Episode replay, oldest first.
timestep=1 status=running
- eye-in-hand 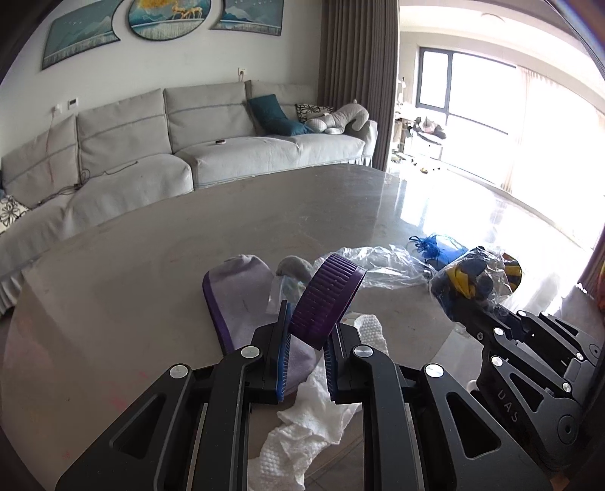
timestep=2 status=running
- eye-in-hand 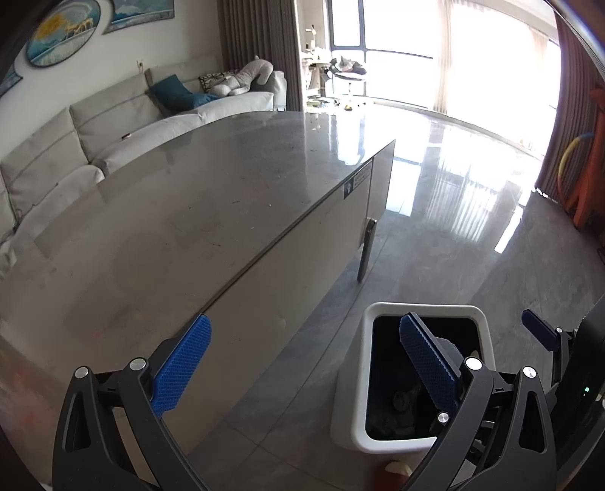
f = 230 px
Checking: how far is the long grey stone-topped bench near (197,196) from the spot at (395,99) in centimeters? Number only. 393.7
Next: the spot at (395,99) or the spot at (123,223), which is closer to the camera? spot at (123,223)
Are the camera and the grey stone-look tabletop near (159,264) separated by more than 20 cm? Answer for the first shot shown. Yes.
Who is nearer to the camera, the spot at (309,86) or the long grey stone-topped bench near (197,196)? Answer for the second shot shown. long grey stone-topped bench near (197,196)
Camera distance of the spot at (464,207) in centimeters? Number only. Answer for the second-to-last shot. 190.7
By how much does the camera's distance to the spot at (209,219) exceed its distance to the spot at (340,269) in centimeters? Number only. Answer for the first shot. 37.5
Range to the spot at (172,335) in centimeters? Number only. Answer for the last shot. 16.2
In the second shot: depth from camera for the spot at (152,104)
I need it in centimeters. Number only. 133.7
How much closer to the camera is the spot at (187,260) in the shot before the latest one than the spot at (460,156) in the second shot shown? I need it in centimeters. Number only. 118.3
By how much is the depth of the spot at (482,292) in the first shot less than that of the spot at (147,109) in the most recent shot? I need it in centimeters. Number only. 118.2
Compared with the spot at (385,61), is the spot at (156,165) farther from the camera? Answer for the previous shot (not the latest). No.
